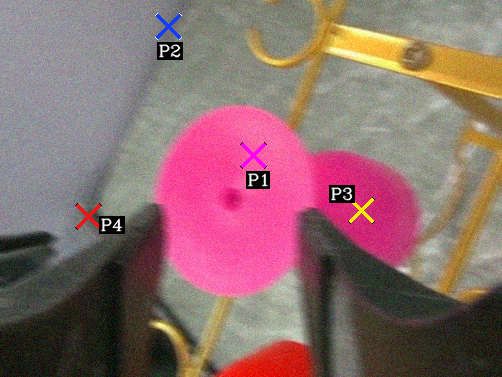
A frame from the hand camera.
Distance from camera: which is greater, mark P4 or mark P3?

Mark P4.

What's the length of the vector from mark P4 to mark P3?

Around 71.0 cm.

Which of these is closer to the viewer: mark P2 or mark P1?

Mark P1.

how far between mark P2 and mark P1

Around 68.3 cm.

